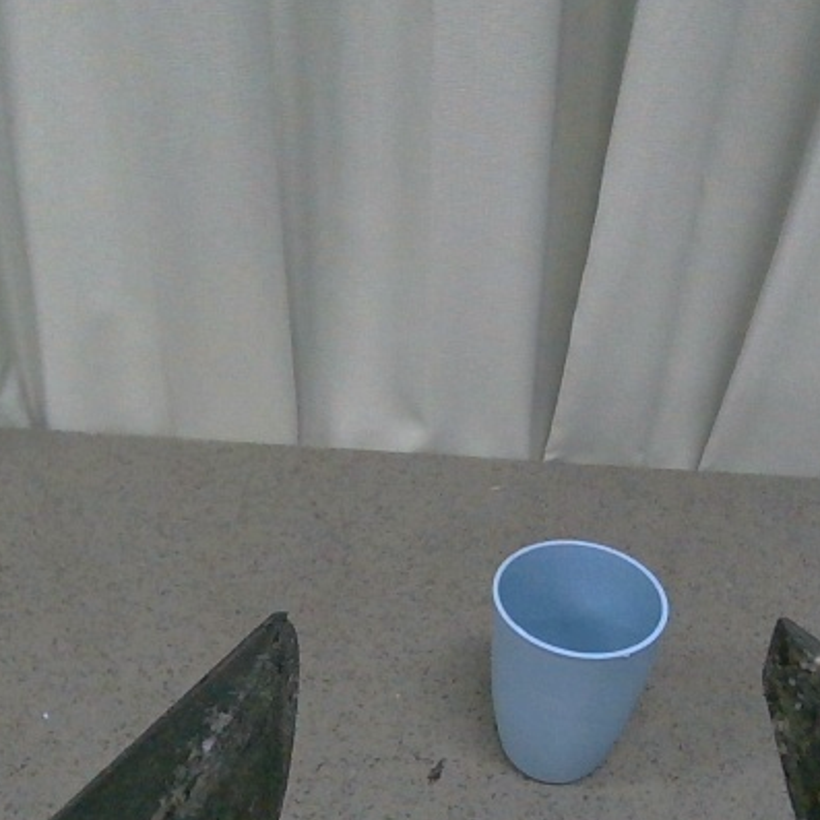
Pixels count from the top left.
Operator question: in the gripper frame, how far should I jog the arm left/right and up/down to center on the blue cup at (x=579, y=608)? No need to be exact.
Right by 6cm / down by 19cm
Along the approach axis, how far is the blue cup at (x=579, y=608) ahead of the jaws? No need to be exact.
26cm
